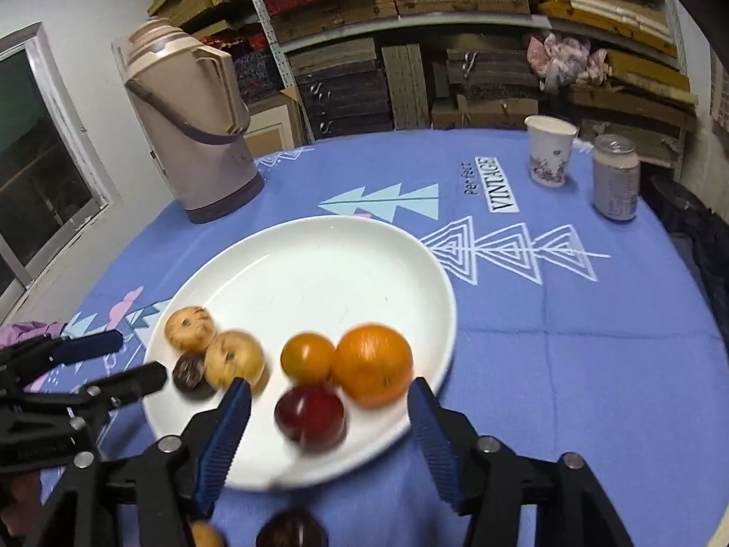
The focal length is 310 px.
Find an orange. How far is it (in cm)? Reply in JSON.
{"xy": [373, 357], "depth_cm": 16.3}
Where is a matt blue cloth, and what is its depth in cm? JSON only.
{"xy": [589, 346], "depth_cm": 16.7}
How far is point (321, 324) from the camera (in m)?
0.25
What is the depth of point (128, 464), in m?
0.06
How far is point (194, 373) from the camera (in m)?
0.22
